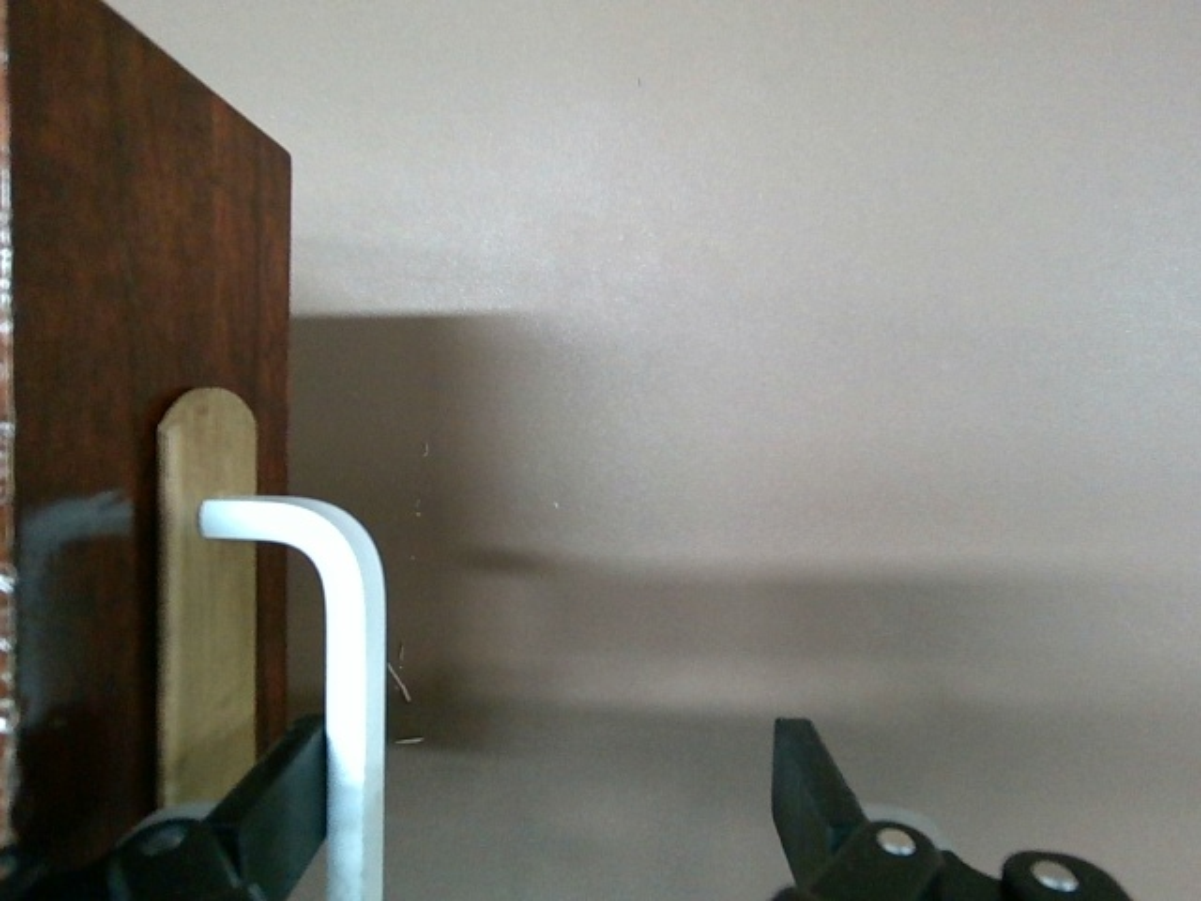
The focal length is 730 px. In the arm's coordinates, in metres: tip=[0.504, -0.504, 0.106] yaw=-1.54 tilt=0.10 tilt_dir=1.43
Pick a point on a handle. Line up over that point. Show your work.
Handle: pixel (303, 524)
Going straight down, the gripper lands at: (609, 599)
Error right in the picture ≈ -0.044 m
Error up in the picture ≈ 0.052 m
Picture right, in the arm's axes = (cos(yaw), sin(yaw)) = (cos(-1.54), sin(-1.54)) = (0.031, -1.000)
Picture up, in the arm's axes = (-sin(yaw), cos(yaw)) = (1.000, 0.031)
Move = error right × picture right + error up × picture up = -0.044 × (0.031, -1.000) + 0.052 × (1.000, 0.031) = (0.051, 0.046) m
Target = tip + move = (0.504, -0.504) + (0.051, 0.046) = (0.555, -0.458) m
Length of the move = √(0.051² + 0.046²) = 0.069 m
Lined up before the move (within 0.02 m)? 0.069 ≥ 0.02, so no
